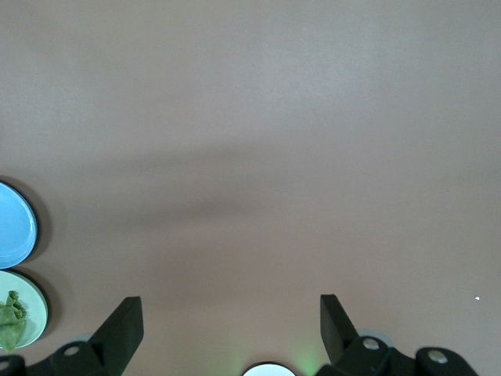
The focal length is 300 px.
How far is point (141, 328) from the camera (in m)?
0.150
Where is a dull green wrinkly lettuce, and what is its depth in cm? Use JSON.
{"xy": [12, 313], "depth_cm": 66.6}
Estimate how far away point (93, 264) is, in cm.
65.3
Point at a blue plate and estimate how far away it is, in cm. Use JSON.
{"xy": [18, 222], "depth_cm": 62.1}
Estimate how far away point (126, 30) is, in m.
0.537
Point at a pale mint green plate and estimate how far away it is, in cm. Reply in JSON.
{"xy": [32, 298], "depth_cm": 66.2}
